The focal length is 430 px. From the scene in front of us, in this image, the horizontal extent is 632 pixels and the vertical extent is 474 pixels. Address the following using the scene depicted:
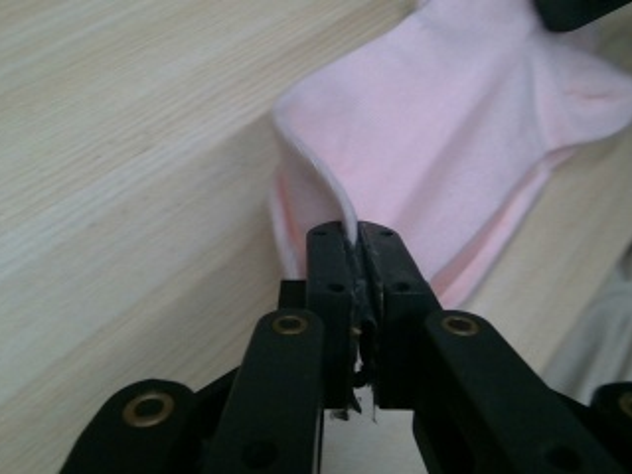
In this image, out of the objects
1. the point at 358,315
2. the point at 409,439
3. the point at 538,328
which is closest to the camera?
the point at 358,315

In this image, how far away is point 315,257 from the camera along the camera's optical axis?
0.090 meters

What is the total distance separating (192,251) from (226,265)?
1.1cm

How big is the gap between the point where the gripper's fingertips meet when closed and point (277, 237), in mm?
30

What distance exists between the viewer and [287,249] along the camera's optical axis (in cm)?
13.0

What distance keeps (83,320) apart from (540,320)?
152 millimetres

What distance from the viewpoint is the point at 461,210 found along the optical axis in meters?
0.154

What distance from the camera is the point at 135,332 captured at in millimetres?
122

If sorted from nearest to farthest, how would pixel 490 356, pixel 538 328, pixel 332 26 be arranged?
1. pixel 490 356
2. pixel 538 328
3. pixel 332 26

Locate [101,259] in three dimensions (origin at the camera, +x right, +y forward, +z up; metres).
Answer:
(-0.064, 0.127, -0.007)

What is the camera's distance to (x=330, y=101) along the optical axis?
150 mm

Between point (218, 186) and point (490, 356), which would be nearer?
point (490, 356)

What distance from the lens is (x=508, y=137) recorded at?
17.0 centimetres

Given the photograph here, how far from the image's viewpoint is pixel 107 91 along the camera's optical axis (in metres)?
0.144

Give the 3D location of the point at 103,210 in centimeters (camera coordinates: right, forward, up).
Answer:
(-6.5, 13.1, 0.8)

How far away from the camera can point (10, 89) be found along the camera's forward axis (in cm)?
13.6

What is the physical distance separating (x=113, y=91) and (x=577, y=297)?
0.605 feet

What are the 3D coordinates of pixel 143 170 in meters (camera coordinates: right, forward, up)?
(-0.056, 0.138, 0.021)

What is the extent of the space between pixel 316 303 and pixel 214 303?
6.2 centimetres

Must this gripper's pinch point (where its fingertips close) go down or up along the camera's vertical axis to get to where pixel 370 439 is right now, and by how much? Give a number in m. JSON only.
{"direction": "down", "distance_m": 0.053}

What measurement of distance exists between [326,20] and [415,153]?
0.234ft

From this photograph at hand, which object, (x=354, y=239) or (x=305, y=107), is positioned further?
(x=305, y=107)

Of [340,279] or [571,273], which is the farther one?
[571,273]

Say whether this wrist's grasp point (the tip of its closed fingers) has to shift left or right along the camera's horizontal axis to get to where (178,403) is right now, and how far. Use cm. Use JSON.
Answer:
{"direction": "left", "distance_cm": 2.7}

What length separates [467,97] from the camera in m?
0.168

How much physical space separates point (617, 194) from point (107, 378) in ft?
0.682

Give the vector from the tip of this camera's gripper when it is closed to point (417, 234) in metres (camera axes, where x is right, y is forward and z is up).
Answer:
(0.025, 0.030, 0.009)
